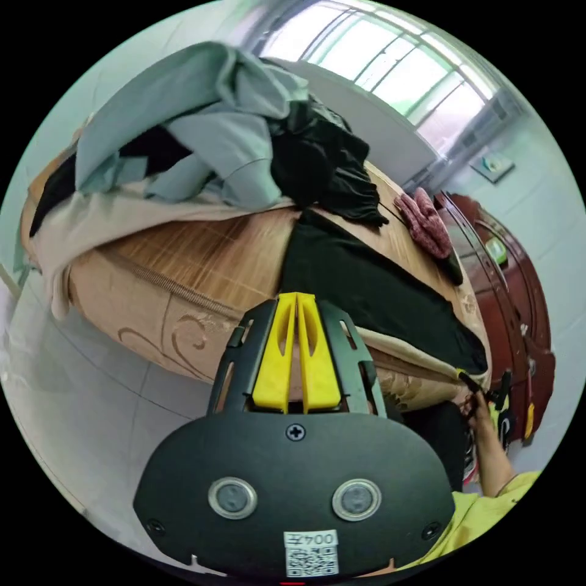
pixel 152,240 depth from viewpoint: 10.8 inches.
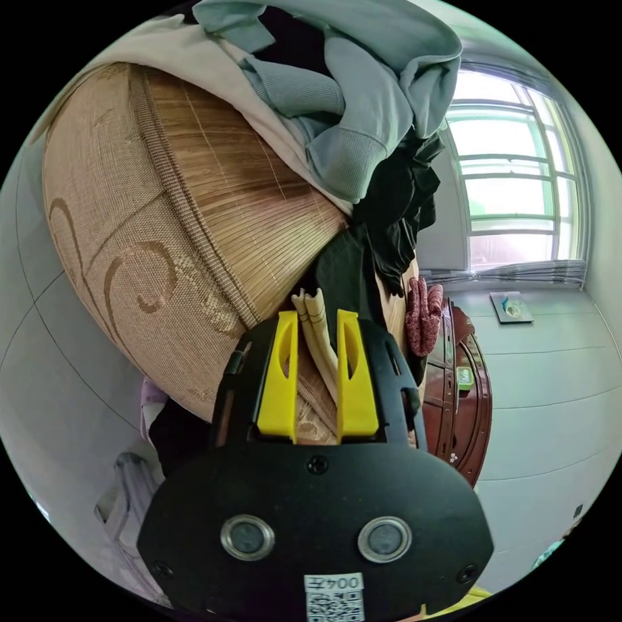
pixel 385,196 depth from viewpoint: 16.9 inches.
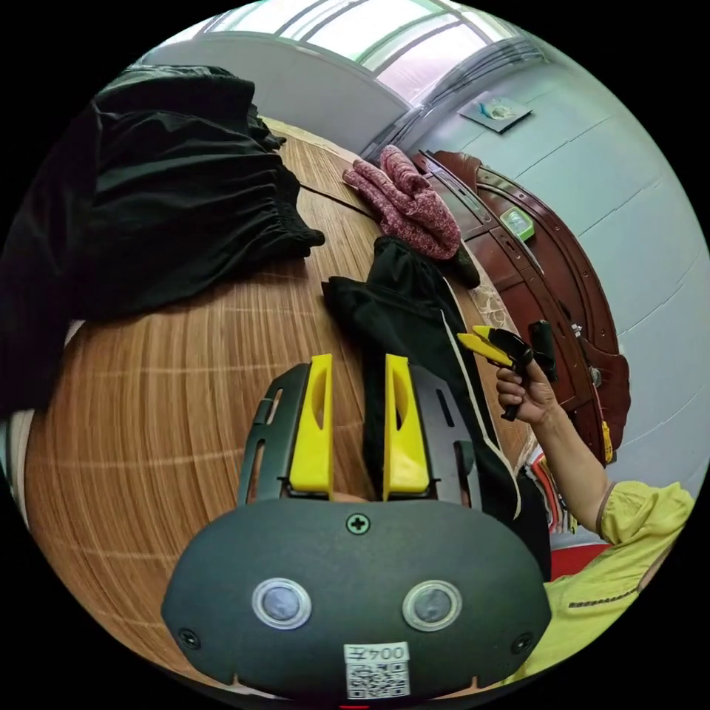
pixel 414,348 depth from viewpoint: 15.8 inches.
